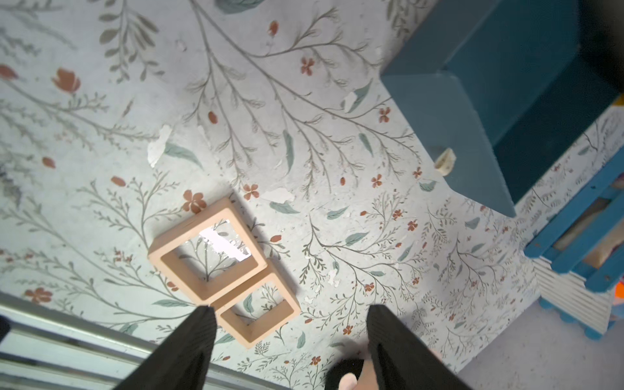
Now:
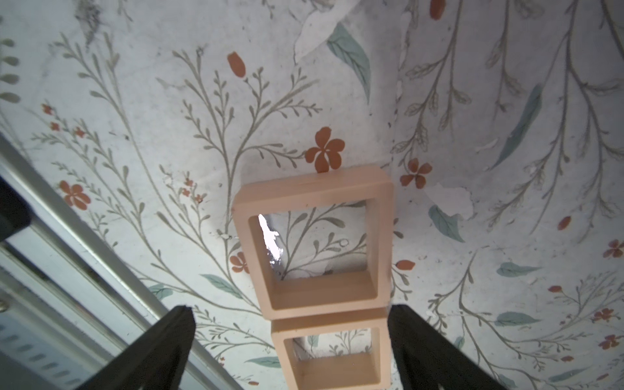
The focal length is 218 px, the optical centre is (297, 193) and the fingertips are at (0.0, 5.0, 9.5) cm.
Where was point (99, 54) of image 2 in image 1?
[27, 208]
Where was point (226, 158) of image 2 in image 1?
[135, 230]
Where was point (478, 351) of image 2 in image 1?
[349, 264]
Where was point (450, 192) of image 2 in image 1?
[275, 192]
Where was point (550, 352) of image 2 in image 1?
[387, 245]
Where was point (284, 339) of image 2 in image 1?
[220, 314]
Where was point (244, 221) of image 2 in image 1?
[158, 261]
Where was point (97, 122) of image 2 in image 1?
[40, 244]
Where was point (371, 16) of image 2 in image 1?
[182, 134]
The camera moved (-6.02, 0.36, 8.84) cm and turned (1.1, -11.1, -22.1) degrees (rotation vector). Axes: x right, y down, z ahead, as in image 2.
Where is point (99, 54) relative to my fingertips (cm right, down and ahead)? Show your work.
In image 1: (27, 208)
Lens distortion: small, but non-square pixels can throw off triangulation
Depth ~ 9.0 cm
Right of the camera ~ -8.1 cm
Down from the camera ~ -5.4 cm
From the fingertips = (right, down, depth) - fingertips = (-8.1, -5.4, 9.0) - (0.0, 5.0, 9.5) = (-8.1, -10.4, -0.5) cm
Between the fingers? no
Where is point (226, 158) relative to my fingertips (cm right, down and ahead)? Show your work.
In image 1: (135, 230)
Lens distortion: small
With the camera's turn undone = (135, 230) rotated by (-1.1, 11.1, 22.1) degrees = (190, 181)
Disparity in x = 190 - 226 = -36 px
Pixels from centre = 190 - 297 = -107 px
Depth = (focal length * move right - pixels from centre * move ahead) / disparity = (218 * (-6.02) - (-107) * 8.84) / (-36) = (-1312.36 - (-945.88)) / (-36) = -366.48 / (-36) = 10.2 cm
Right of the camera = (x - centre x) * depth / focal length = (226 - 297) * 10.2 / 218 = -3.3 cm
Down from the camera = (y - centre y) * depth / focal length = (158 - 193) * 10.2 / 218 = -1.6 cm
From the fingertips = (right, down, depth) - fingertips = (-3.3, -1.6, 10.2) - (0.0, 5.0, 9.5) = (-3.3, -6.6, 0.7) cm
Between the fingers? no
